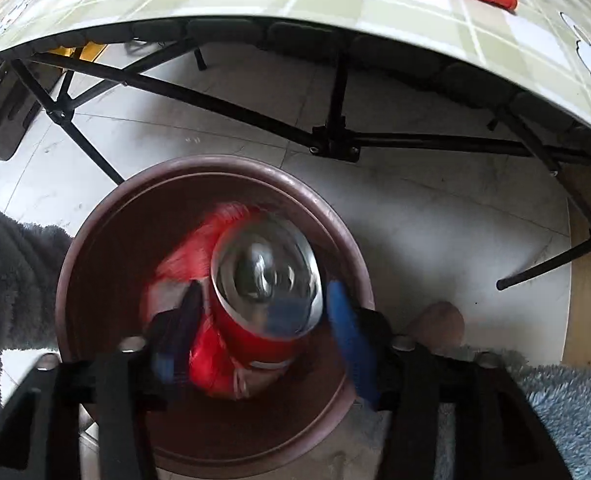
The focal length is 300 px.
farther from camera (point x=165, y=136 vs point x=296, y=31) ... point x=165, y=136
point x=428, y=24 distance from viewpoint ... 75 millimeters
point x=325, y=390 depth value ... 207 millimeters
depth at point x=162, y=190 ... 247 millimeters
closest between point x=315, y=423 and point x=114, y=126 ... point x=315, y=423
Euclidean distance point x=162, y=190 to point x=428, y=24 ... 240 millimeters
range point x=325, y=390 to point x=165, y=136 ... 665 millimeters
